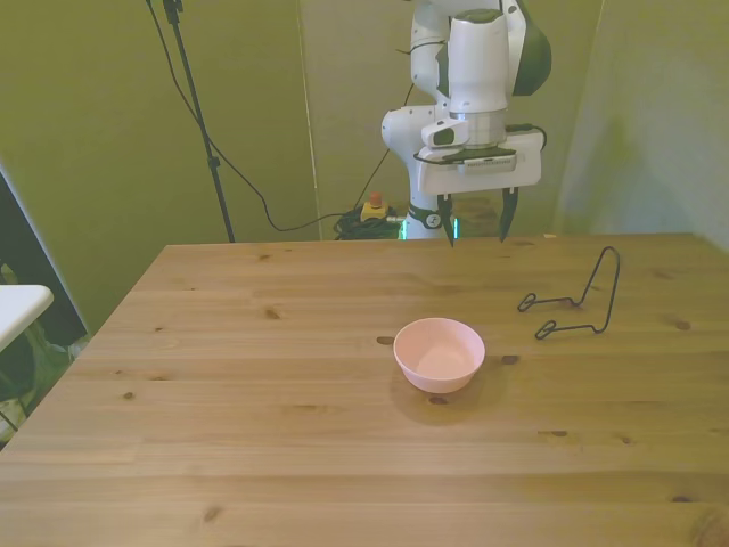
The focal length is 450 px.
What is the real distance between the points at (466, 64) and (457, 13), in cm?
28.1
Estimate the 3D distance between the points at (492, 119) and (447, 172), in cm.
10.3
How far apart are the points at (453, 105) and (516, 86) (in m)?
0.13
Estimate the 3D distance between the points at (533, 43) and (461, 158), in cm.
20.1
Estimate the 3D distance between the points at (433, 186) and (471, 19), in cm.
23.4
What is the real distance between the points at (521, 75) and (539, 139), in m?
0.10
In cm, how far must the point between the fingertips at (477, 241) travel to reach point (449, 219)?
7.1
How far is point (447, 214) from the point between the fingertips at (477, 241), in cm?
8.0
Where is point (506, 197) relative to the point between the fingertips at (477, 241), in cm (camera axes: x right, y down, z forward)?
3.5, -6.7, -4.7
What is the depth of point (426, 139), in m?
0.68
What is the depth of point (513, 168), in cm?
70.5
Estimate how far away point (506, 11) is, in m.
0.75
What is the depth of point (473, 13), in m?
0.63
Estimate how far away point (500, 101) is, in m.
0.65
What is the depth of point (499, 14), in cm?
61.3
